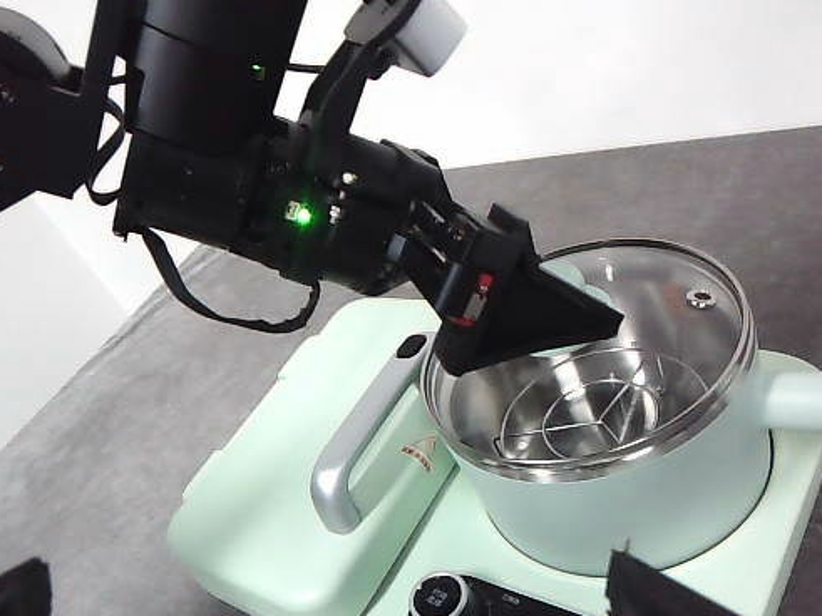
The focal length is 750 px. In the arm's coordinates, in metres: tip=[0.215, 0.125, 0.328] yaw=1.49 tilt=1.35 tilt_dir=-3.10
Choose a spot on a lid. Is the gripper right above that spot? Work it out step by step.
Lid: pixel (570, 414)
Going straight down, the gripper lands: below the picture
Gap right in the picture ≈ 0.046 m
Gap up in the picture ≈ 0.234 m
Picture right, in the arm's axes = (cos(yaw), sin(yaw)) = (cos(1.49), sin(1.49)) = (0.081, 0.997)
Picture up, in the arm's axes = (-sin(yaw), cos(yaw)) = (-0.997, 0.081)
Move = gap right * picture right + gap up * picture up = 0.046 * (0.081, 0.997) + 0.234 * (-0.997, 0.081) = (-0.230, 0.065) m
Goal = tip + move = (0.215, 0.125) + (-0.230, 0.065) = (-0.015, 0.190) m
Length of the move = sqrt((-0.230)^2 + 0.065^2) = 0.239 m
Lined up (within 0.02 m)? 0.239 >= 0.02, so no
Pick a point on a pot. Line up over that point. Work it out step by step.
Pot: pixel (621, 414)
Going straight down, the gripper lands: below the picture
Gap right in the picture ≈ 0.069 m
Gap up in the picture ≈ 0.223 m
Picture right, in the arm's axes = (cos(yaw), sin(yaw)) = (cos(1.49), sin(1.49)) = (0.081, 0.997)
Picture up, in the arm's axes = (-sin(yaw), cos(yaw)) = (-0.997, 0.081)
Move = gap right * picture right + gap up * picture up = 0.069 * (0.081, 0.997) + 0.223 * (-0.997, 0.081) = (-0.217, 0.087) m
Goal = tip + move = (0.215, 0.125) + (-0.217, 0.087) = (-0.002, 0.212) m
Length of the move = sqrt((-0.217)^2 + 0.087^2) = 0.234 m
Lined up before moving (within 0.02 m)? 0.234 >= 0.02, so no
